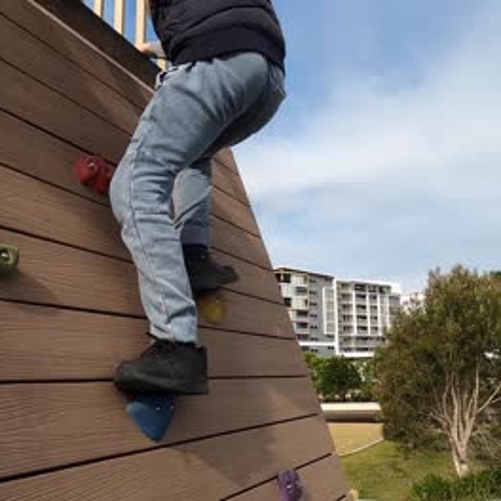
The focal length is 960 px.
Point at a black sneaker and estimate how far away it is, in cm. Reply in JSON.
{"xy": [166, 371], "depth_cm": 235.6}
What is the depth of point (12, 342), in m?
2.187
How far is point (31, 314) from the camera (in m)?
2.271
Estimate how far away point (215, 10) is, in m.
2.778
